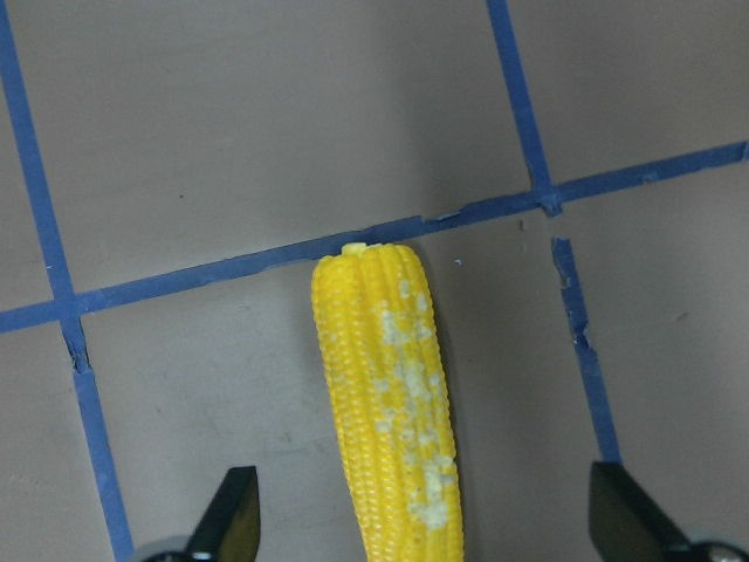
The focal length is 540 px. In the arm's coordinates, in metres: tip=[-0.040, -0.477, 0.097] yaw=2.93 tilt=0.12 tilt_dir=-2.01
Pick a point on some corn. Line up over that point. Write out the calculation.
Corn: pixel (393, 410)
Spot straight below the gripper: (404, 425)
Error right in the image ≈ -0.003 m
Error up in the image ≈ 0.006 m
Image right, in the arm's axes = (cos(yaw), sin(yaw)) = (cos(2.93), sin(2.93)) = (-0.978, 0.210)
Image up, in the arm's axes = (-sin(yaw), cos(yaw)) = (-0.210, -0.978)
Move = error right × image right + error up × image up = -0.003 × (-0.978, 0.210) + 0.006 × (-0.210, -0.978) = (0.002, -0.006) m
New position = tip + move = (-0.040, -0.477) + (0.002, -0.006) = (-0.038, -0.483) m
Distance to move = √(0.002² + (-0.006)²) = 0.006 m
Lined up before the move (within 0.02 m)? 0.006 < 0.02, so yes
